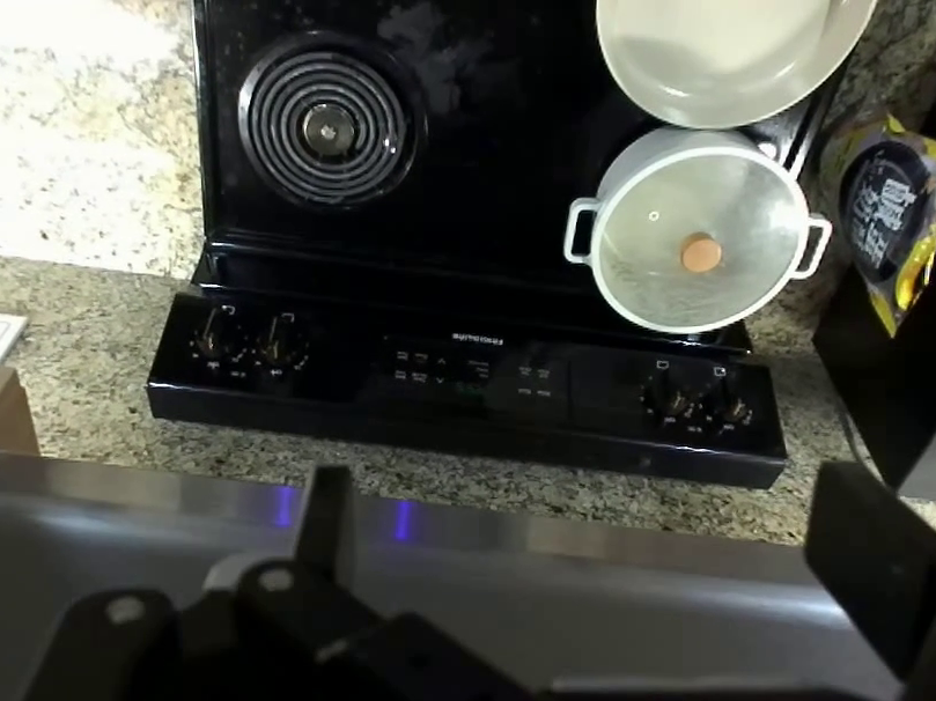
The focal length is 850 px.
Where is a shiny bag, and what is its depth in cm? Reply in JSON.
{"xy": [892, 221], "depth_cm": 92.2}
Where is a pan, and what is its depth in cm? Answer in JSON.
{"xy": [723, 51], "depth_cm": 94.2}
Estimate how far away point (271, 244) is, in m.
1.13
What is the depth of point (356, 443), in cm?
101.3
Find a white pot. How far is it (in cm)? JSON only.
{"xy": [688, 146], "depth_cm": 93.1}
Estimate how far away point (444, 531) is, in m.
0.37
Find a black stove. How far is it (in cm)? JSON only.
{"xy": [494, 196], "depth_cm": 108.4}
